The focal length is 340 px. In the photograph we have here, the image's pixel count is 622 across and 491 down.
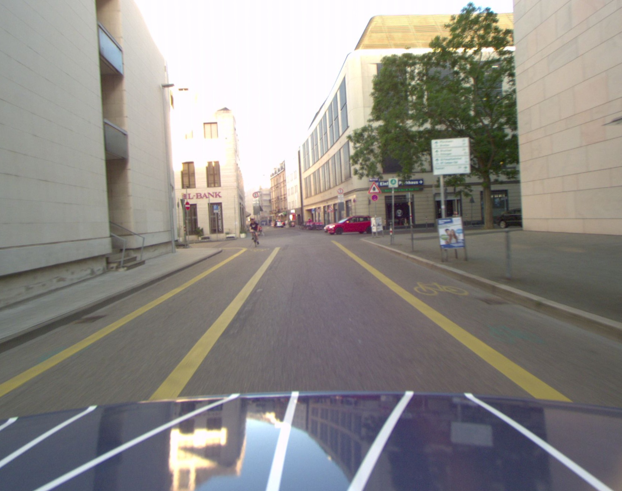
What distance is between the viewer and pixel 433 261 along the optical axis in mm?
11096

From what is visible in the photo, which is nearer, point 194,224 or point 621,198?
point 621,198

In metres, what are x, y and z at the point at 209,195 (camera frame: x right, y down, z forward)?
(-9.94, -4.82, 31.77)

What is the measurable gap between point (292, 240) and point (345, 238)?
147 inches

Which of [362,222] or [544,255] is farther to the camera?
[362,222]

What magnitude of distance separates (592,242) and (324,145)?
42294 millimetres

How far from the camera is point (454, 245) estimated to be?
31.6 feet

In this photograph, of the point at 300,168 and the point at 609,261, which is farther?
the point at 300,168

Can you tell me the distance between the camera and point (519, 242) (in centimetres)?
1353

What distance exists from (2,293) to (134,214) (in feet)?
21.6

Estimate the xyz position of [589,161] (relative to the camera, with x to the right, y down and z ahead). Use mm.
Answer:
(10351, -3190, 12977)

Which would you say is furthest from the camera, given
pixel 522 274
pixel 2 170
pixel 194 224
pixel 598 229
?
pixel 194 224

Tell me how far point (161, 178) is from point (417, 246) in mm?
12518

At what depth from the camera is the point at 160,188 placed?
52.4ft

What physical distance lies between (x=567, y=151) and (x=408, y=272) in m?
9.58

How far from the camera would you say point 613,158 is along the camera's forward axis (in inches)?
475

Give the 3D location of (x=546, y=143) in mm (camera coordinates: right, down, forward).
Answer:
(10219, -4514, 15030)

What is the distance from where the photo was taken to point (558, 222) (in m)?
14.8

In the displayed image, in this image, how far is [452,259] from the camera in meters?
11.0

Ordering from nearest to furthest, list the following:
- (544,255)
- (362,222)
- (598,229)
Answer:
1. (544,255)
2. (598,229)
3. (362,222)

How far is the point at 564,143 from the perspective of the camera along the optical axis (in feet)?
46.3

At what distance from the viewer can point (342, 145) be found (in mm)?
39442

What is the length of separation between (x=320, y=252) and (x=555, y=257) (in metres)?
8.79
